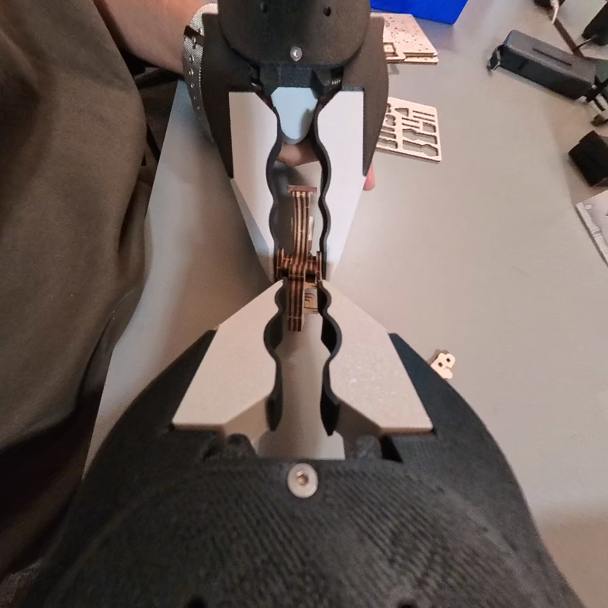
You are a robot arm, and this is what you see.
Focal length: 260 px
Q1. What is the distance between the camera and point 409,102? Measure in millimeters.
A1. The camera is 305 mm from point 409,102.

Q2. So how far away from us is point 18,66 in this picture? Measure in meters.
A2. Its depth is about 0.134 m.

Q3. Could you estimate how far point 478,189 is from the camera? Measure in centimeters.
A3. Approximately 27.1 cm.

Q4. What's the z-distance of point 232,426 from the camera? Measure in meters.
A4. Around 0.064 m.

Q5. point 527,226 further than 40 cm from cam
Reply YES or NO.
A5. NO

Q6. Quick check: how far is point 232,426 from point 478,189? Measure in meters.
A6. About 0.328 m.

